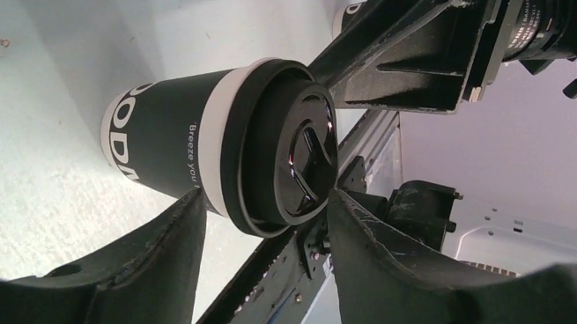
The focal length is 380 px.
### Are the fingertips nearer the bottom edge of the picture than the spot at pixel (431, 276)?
No.

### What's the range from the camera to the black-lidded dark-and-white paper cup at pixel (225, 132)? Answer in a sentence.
The distance between the camera and the black-lidded dark-and-white paper cup at pixel (225, 132) comes out to 16.1 centimeters.

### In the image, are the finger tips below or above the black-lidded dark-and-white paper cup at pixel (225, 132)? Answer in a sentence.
In the image, the finger tips are below the black-lidded dark-and-white paper cup at pixel (225, 132).

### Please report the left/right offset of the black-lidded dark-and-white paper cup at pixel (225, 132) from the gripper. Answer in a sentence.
Laterally, the black-lidded dark-and-white paper cup at pixel (225, 132) lies away from the gripper tips by 1.7 centimeters to the left.

